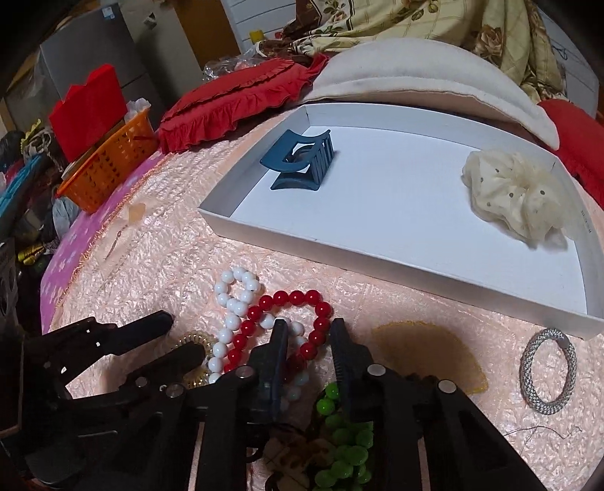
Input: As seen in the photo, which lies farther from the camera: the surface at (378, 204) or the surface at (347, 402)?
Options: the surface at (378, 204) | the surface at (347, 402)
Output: the surface at (378, 204)
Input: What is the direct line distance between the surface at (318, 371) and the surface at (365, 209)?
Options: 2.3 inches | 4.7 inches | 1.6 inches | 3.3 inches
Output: 4.7 inches
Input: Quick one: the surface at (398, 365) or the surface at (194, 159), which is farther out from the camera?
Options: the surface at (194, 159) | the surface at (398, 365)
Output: the surface at (194, 159)
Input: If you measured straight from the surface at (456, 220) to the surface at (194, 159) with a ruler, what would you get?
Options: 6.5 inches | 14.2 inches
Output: 14.2 inches
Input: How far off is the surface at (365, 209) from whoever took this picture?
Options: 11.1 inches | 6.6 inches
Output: 6.6 inches
